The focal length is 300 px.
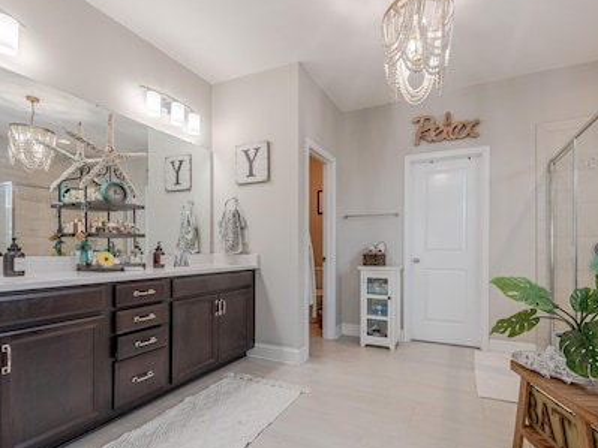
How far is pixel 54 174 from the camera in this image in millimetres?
2177

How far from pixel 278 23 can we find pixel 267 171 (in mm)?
1149

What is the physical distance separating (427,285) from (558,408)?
2.21 meters

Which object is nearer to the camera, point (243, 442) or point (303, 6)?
point (243, 442)

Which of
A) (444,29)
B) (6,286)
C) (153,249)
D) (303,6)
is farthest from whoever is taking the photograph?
(153,249)

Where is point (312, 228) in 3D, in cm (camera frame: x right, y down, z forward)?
(28, 13, 512)

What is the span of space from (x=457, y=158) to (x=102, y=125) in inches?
130

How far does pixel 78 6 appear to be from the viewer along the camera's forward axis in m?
2.36

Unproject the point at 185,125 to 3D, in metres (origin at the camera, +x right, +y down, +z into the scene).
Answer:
(-1.03, -0.89, 3.04)

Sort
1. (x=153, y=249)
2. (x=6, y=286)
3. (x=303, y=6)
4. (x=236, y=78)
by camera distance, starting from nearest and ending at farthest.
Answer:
(x=6, y=286) → (x=303, y=6) → (x=153, y=249) → (x=236, y=78)

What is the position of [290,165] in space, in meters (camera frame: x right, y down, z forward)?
(-0.05, -0.51, 2.86)

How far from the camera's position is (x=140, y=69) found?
2714mm

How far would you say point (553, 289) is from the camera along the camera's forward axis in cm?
265

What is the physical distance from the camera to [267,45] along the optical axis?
2734 millimetres

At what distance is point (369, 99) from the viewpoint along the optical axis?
3.58 metres

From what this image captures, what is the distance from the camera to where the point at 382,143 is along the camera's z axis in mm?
3632

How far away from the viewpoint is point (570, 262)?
248 cm

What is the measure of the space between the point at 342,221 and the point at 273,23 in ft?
6.93

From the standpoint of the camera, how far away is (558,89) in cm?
284

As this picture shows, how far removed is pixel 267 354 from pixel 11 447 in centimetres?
178

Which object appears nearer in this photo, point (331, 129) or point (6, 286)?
point (6, 286)

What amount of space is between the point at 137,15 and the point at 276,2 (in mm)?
1061

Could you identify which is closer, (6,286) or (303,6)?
(6,286)
